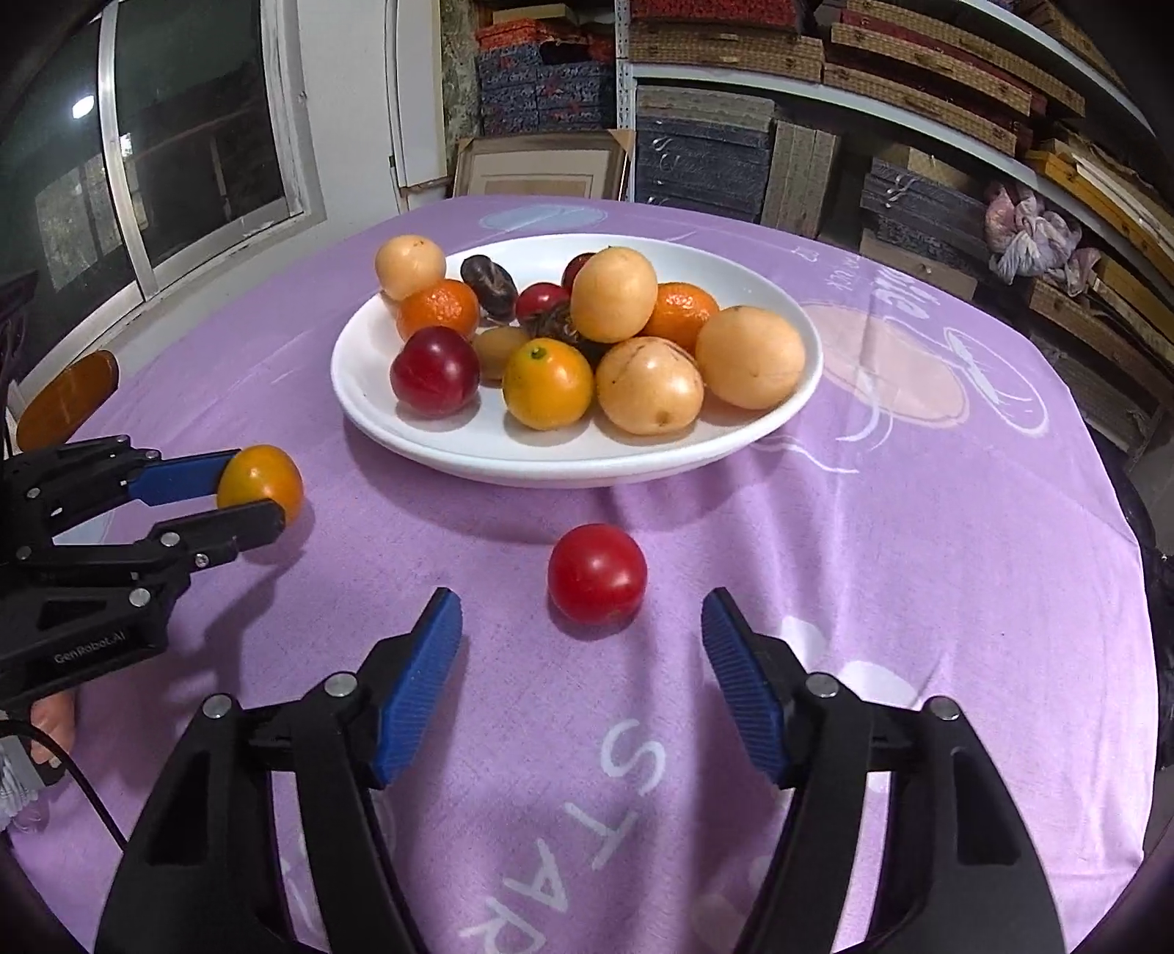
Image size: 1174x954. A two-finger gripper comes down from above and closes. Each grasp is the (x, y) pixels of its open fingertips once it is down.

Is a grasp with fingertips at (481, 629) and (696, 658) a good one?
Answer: No

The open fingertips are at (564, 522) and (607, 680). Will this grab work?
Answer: Yes

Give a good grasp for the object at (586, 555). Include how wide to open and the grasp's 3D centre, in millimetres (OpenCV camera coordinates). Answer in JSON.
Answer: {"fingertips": [[515, 589], [674, 591]], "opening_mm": 52, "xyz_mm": [5, 35, 145]}

